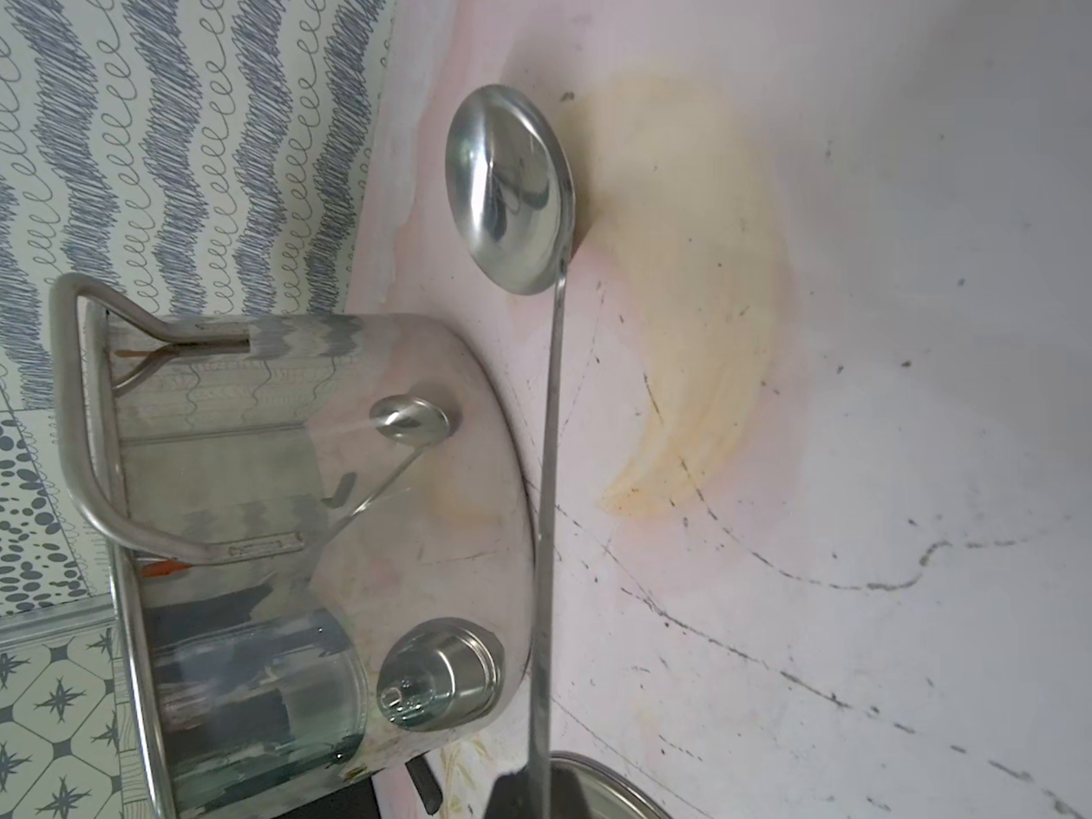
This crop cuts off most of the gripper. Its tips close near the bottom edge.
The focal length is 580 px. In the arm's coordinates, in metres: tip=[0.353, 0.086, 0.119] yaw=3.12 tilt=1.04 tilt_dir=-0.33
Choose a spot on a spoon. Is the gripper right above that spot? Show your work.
Spoon: at (506, 164)
Going straight down, the gripper lands at: (888, 639)
Error right in the picture ≈ -0.140 m
Error up in the picture ≈ 0.132 m
Picture right, in the arm's axes = (cos(yaw), sin(yaw)) = (cos(3.12), sin(3.12)) = (-1.000, 0.022)
Picture up, in the arm's axes = (-sin(yaw), cos(yaw)) = (-0.022, -1.000)
Move = error right × picture right + error up × picture up = -0.140 × (-1.000, 0.022) + 0.132 × (-0.022, -1.000) = (0.137, -0.135) m
Goal = tip + move = (0.353, 0.086) + (0.137, -0.135) = (0.490, -0.049) m
Distance to move = √(0.137² + (-0.135)²) = 0.192 m
Lined up (within 0.02 m)? 0.192 ≥ 0.02, so no
